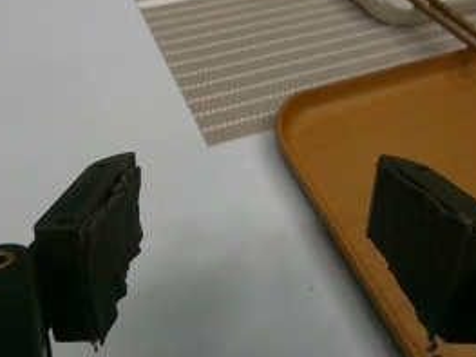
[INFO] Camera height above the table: 16.5 cm
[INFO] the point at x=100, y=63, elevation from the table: 0.0 cm
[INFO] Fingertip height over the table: 7.0 cm
